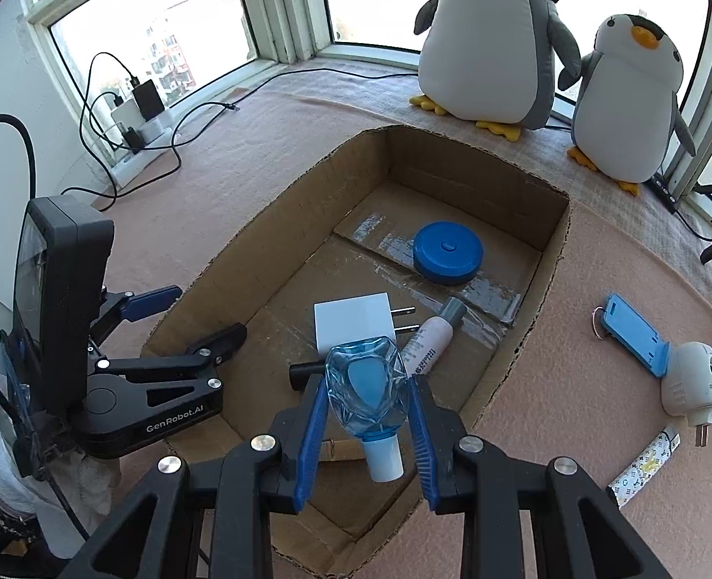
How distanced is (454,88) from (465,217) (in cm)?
19.1

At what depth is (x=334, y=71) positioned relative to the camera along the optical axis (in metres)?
0.463

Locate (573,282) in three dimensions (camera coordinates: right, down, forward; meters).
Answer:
(0.172, -0.007, 0.208)

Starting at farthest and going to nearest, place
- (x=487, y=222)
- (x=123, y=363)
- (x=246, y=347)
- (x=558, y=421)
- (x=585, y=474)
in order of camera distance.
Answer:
(x=487, y=222), (x=246, y=347), (x=558, y=421), (x=123, y=363), (x=585, y=474)

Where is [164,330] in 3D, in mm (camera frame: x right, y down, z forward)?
(-116, 24, 165)

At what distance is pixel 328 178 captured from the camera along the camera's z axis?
0.740 feet

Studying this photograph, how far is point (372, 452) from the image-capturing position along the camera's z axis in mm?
110

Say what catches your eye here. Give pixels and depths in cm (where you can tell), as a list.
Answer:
- cardboard box (502, 349)
- monogram-patterned white lighter (645, 466)
- white charger (352, 323): 18.3 cm
- blue round case (448, 252): 20.7 cm
- blue bottle (368, 387): 11.1 cm

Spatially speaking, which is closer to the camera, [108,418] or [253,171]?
[108,418]

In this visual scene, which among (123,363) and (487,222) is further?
(487,222)

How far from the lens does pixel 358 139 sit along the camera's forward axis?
0.751 ft

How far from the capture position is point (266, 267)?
0.215m

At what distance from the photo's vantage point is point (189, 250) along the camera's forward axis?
27.5 cm

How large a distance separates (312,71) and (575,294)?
550 mm

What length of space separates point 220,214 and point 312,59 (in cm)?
45.3

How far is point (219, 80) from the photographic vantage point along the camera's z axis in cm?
48.0

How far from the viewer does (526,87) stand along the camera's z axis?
258mm

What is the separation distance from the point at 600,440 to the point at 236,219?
13.93 inches
